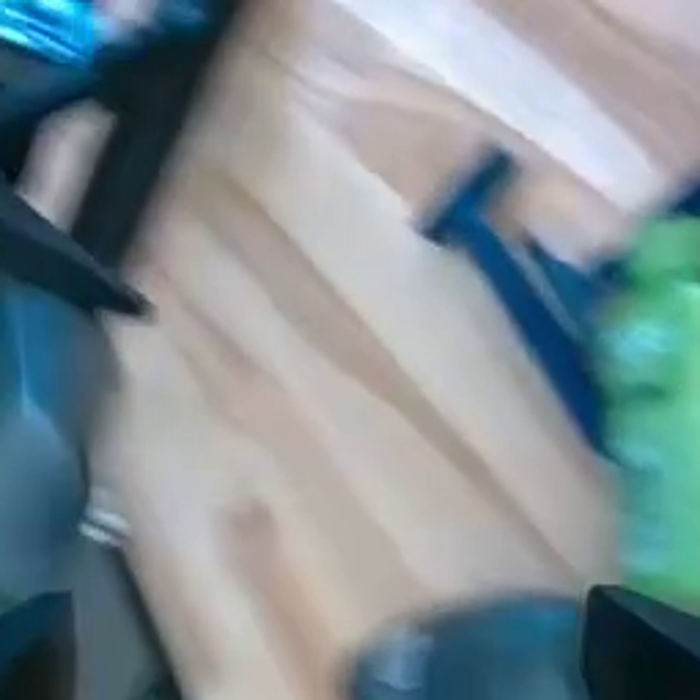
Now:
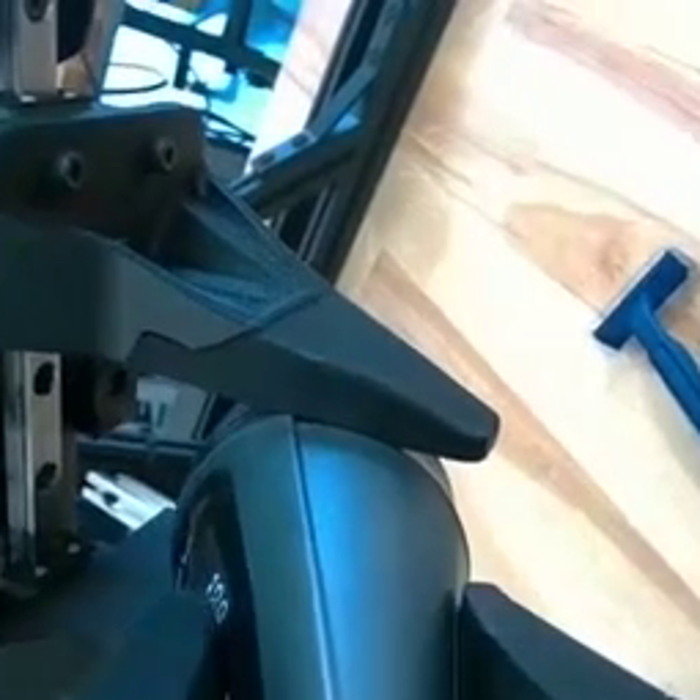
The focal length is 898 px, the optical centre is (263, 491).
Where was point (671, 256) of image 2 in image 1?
[490, 149]
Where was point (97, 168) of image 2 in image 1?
moved
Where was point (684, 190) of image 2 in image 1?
[507, 84]
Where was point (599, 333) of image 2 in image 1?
[419, 226]
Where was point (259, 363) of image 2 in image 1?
moved
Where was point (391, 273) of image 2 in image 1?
[216, 171]
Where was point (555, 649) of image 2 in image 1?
on the gripper
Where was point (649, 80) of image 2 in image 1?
out of view
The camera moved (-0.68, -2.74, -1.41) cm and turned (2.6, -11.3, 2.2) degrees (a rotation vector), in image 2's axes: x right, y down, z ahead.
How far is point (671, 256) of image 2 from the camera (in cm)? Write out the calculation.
Match in image 1: (490, 149)
Lens distortion: small
Without the rotation = (490, 149) rotated by (-2.6, 11.3, -2.2) degrees = (671, 160)
Shift in y = 160 - 256 = -96 px
Pixels from centre = 160 - 491 = -331 px
Depth = (focal length * move down - pixels from centre * move ahead) / shift = (898 * (-2.74) - (-331) * (-1.41)) / (-96) = (-2460.52 - 466.71) / (-96) = -2927.23 / (-96) = 30.5 cm
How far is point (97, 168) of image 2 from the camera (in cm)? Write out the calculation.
Match in image 1: it moved, so can't triangulate
Estimated depth ≈ 13.1 cm
